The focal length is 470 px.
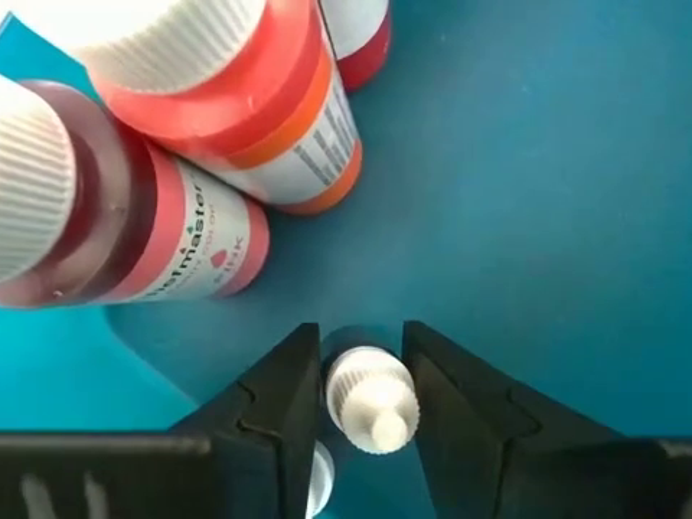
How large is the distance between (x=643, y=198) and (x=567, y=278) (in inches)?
1.15

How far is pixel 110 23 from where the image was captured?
0.042 m

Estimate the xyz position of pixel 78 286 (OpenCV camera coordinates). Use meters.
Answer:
(-0.037, 0.004, 0.063)

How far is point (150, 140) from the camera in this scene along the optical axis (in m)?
0.069

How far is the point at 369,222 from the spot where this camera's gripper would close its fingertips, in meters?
0.040

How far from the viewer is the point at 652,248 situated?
5.01 inches

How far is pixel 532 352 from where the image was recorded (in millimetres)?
129

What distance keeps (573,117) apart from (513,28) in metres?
0.030

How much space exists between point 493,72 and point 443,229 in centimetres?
4.6

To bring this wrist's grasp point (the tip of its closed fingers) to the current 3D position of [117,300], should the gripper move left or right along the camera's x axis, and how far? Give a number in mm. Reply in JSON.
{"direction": "left", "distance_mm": 43}

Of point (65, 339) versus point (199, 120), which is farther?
point (65, 339)

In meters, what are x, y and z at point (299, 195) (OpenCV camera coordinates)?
(-0.011, -0.015, 0.106)

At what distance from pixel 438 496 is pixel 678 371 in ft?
0.272

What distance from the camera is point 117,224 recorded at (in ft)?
0.201

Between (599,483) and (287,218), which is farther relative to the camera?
(287,218)

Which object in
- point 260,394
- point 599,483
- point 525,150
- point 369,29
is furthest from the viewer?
point 525,150

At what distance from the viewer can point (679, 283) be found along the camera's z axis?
12.6 cm

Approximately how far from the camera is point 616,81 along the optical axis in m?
0.130

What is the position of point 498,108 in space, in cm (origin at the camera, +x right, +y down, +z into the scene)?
(4.2, -4.2, 13.3)

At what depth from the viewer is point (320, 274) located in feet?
0.448

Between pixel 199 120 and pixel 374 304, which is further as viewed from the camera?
pixel 374 304

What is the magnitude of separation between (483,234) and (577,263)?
0.026 m

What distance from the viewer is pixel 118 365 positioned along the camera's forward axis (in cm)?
13.8

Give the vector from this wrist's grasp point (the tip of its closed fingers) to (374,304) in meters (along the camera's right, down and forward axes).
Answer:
(0.004, -0.007, 0.025)

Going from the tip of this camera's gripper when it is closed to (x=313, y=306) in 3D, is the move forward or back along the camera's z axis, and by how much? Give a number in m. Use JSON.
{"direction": "forward", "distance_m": 0.027}

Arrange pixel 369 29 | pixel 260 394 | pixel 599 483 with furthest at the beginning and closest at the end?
pixel 369 29 → pixel 260 394 → pixel 599 483

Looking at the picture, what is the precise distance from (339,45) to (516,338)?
8.9cm
